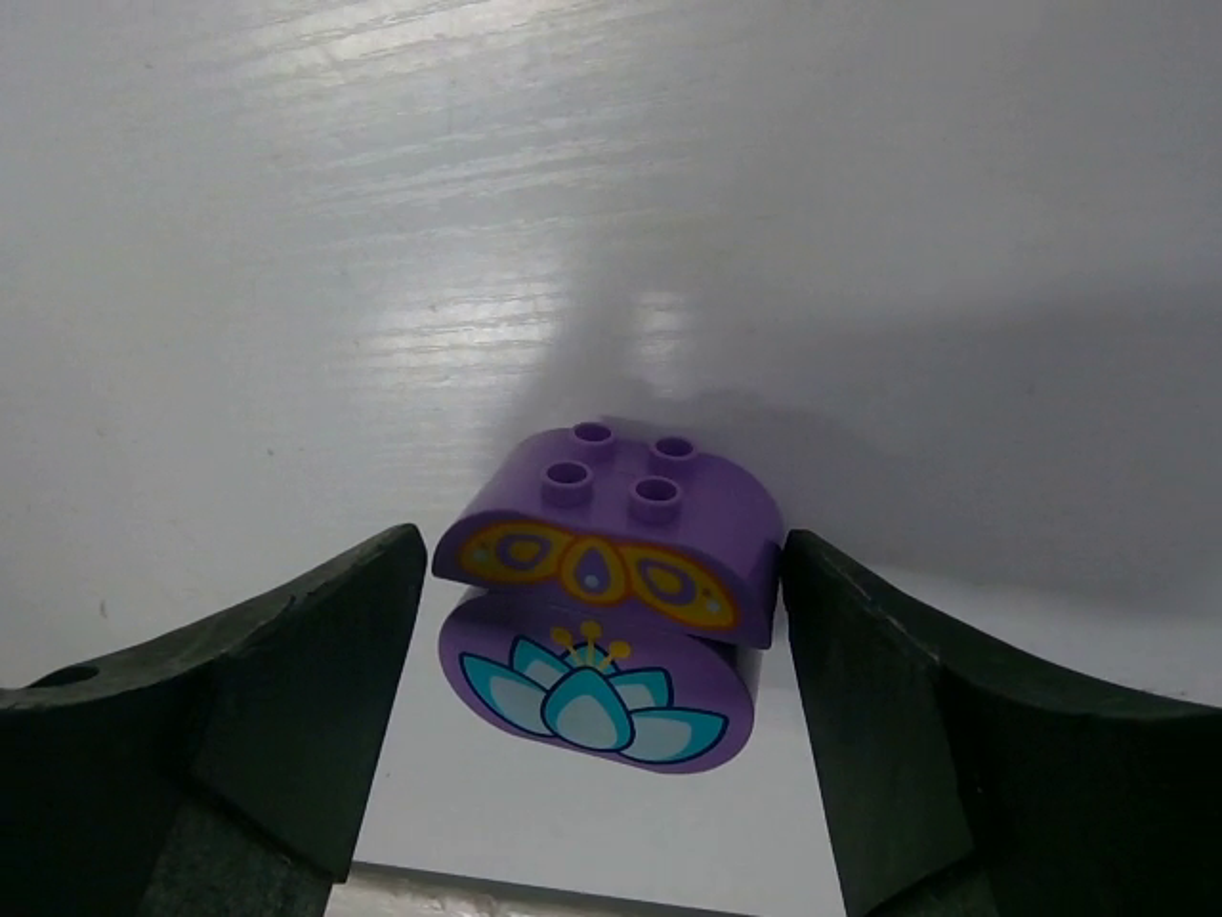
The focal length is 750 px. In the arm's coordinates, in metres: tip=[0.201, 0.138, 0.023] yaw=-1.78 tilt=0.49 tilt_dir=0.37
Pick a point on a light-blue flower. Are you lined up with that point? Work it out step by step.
Light-blue flower: at (592, 698)
Going straight down, the gripper lands at: (598, 547)
Error right in the picture ≈ 0.007 m
Error up in the picture ≈ -0.015 m
Picture right, in the arm's axes = (cos(yaw), sin(yaw)) = (cos(-1.78), sin(-1.78)) = (-0.208, -0.978)
Picture up, in the arm's axes = (-sin(yaw), cos(yaw)) = (0.978, -0.208)
Move = error right × picture right + error up × picture up = 0.007 × (-0.208, -0.978) + (-0.015) × (0.978, -0.208) = (-0.016, -0.004) m
New position = tip + move = (0.201, 0.138) + (-0.016, -0.004) = (0.185, 0.134) m
Distance to move = √((-0.016)² + (-0.004)²) = 0.016 m
Lined up (within 0.02 m)? 0.016 < 0.02, so yes
